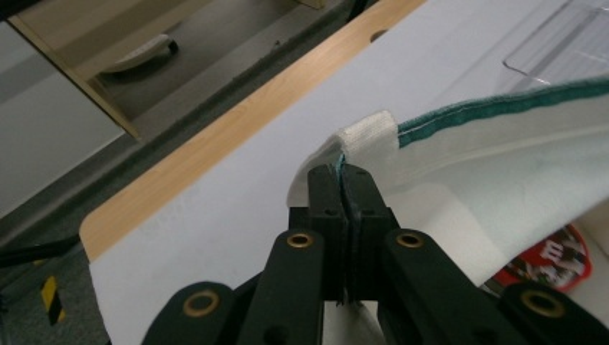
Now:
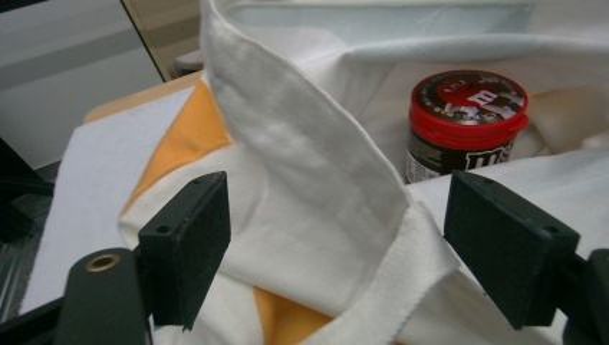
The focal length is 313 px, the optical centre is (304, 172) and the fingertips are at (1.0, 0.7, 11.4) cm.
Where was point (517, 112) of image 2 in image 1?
[585, 264]
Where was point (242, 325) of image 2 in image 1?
out of view
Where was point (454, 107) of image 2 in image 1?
[534, 268]
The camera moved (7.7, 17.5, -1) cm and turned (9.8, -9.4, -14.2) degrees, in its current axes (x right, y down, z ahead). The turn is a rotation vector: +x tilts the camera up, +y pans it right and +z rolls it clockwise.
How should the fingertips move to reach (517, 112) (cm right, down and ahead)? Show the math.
In image 1: (585, 264)
Lens distortion: small
With the camera's turn undone = (585, 264) rotated by (-9.8, 9.4, 14.2) degrees = (681, 448)
Parallax in y = 448 - 112 = 336 px
Pixels from centre = 448 - 172 = 276 px
Depth = (focal length * move down - pixels from centre * move ahead) / parallax = (313 * 17.5 - 276 * (-1)) / 336 = (5477.5 - (-276)) / 336 = 5753.5 / 336 = 17.1 cm
Right of the camera ~ 11.8 cm
Down from the camera ~ -3.3 cm
From the fingertips = (right, down, depth) - fingertips = (11.8, -3.3, 17.1) - (1.0, 0.7, 11.4) = (10.8, -4.0, 5.7) cm
Between the fingers? no
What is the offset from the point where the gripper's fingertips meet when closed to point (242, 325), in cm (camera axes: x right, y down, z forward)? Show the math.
In image 1: out of view, so can't triangulate
Estimated depth ~ 15.3 cm
Right of the camera = (x - centre x) * depth / focal length = (242 - 304) * 15.3 / 313 = -3.0 cm
Down from the camera = (y - centre y) * depth / focal length = (325 - 172) * 15.3 / 313 = 7.5 cm
From the fingertips = (right, down, depth) - fingertips = (-3.0, 7.5, 15.3) - (1.0, 0.7, 11.4) = (-4.0, 6.8, 3.9) cm
Between the fingers? no
